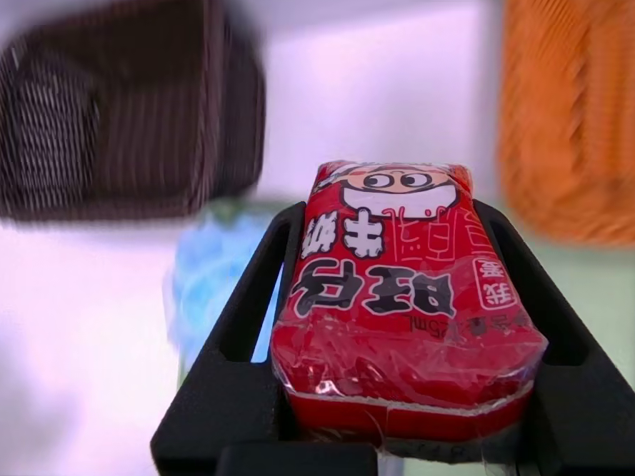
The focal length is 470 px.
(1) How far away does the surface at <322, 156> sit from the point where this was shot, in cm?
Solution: It's roughly 41.8 cm from the lens.
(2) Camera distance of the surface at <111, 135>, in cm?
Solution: The depth is 56.8 cm.
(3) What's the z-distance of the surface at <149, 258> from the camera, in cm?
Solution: Estimated at 51.0 cm.
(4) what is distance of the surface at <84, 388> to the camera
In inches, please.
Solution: About 21.1 in.
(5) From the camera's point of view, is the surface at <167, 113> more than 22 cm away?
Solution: Yes
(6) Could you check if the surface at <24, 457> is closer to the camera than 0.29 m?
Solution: No
